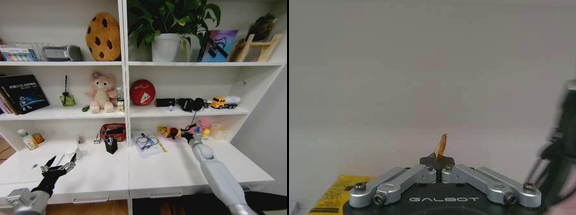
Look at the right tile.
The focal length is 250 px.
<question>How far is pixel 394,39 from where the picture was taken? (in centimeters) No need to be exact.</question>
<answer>Pixel 394,39 is at a depth of 42 cm.</answer>
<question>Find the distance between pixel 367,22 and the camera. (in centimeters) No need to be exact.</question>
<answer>The depth of pixel 367,22 is 41 cm.</answer>
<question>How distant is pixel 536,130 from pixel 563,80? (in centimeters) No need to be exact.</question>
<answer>Straight-line distance, pixel 563,80 to pixel 536,130: 10 cm.</answer>
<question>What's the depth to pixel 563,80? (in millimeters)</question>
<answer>Pixel 563,80 appears at a camera distance of 443 mm.</answer>
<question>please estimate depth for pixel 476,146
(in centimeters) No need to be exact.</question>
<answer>From the viewpoint of this photo, pixel 476,146 is 45 cm away.</answer>
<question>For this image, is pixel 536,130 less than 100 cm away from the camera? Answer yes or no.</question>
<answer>yes</answer>
